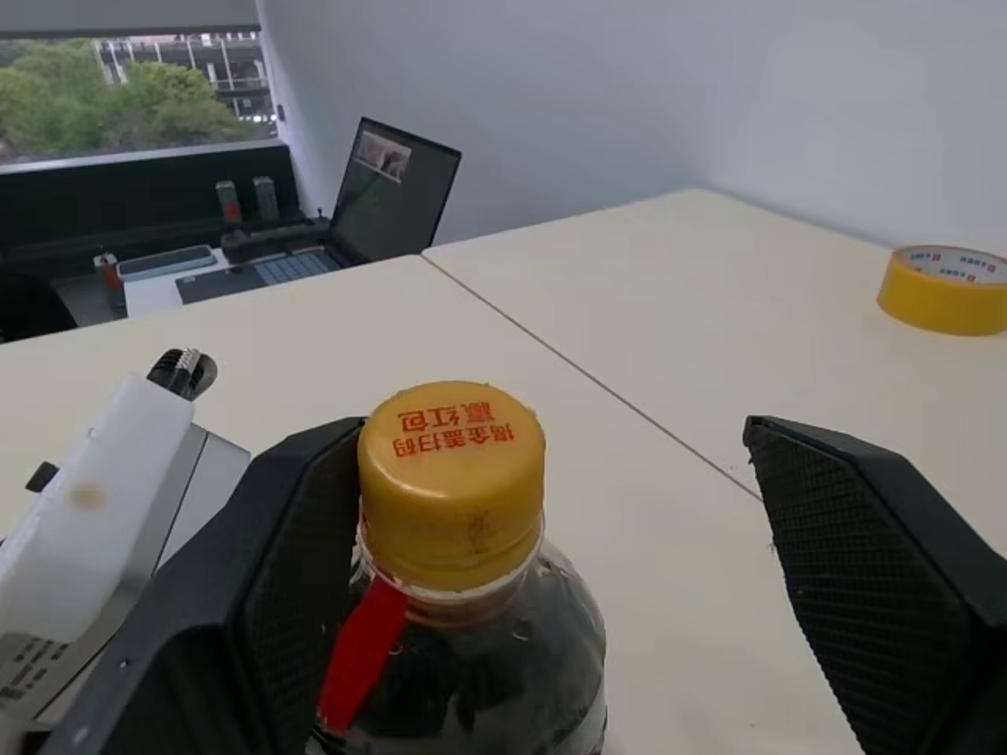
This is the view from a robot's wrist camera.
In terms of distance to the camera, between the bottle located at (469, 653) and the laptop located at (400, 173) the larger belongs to the laptop.
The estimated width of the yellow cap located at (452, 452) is 25 millimetres.
